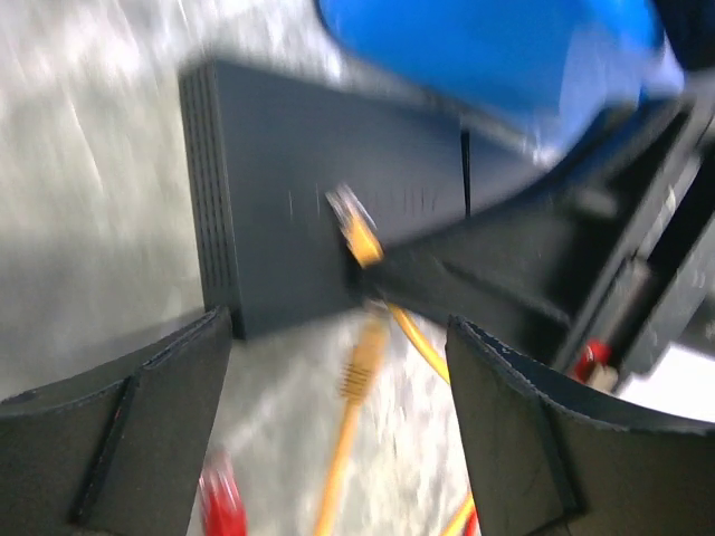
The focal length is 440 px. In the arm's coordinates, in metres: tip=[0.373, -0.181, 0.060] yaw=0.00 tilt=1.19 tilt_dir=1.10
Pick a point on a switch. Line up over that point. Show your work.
Switch: pixel (282, 151)
Spot straight below the gripper: (291, 321)
Offset right in the image ≈ -0.010 m
Offset up in the image ≈ 0.062 m
Image right, in the arm's axes = (cos(yaw), sin(yaw)) = (cos(0.00), sin(0.00)) = (1.000, 0.000)
Image up, in the arm's axes = (-sin(yaw), cos(yaw)) = (0.000, 1.000)
Move = offset right · image right + offset up · image up = -0.010 · (1.000, 0.000) + 0.062 · (0.000, 1.000) = (-0.010, 0.062) m
Goal = tip + move = (0.373, -0.181) + (-0.010, 0.062) = (0.363, -0.119) m
Distance to move = √((-0.010)² + 0.062²) = 0.063 m
Lined up before the move (within 0.02 m)? 0.063 ≥ 0.02, so no
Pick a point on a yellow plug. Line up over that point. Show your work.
Yellow plug: pixel (353, 223)
Spot straight below the gripper: (291, 321)
Offset right in the image ≈ 0.023 m
Offset up in the image ≈ 0.039 m
Image right, in the arm's axes = (cos(yaw), sin(yaw)) = (cos(0.00), sin(0.00)) = (1.000, 0.000)
Image up, in the arm's axes = (-sin(yaw), cos(yaw)) = (0.000, 1.000)
Move = offset right · image right + offset up · image up = 0.023 · (1.000, 0.000) + 0.039 · (0.000, 1.000) = (0.023, 0.039) m
Goal = tip + move = (0.373, -0.181) + (0.023, 0.039) = (0.396, -0.142) m
Distance to move = √(0.023² + 0.039²) = 0.045 m
Lined up before the move (within 0.02 m)? 0.045 ≥ 0.02, so no
